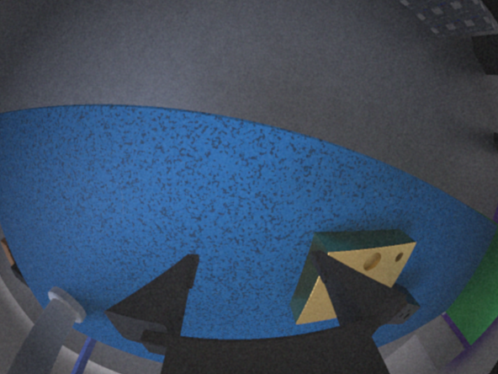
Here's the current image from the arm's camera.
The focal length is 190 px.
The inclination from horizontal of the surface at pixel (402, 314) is 1 degree.
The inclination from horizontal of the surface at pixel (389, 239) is 90 degrees.
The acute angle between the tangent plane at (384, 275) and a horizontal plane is 0 degrees.
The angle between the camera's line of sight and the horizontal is 71 degrees.
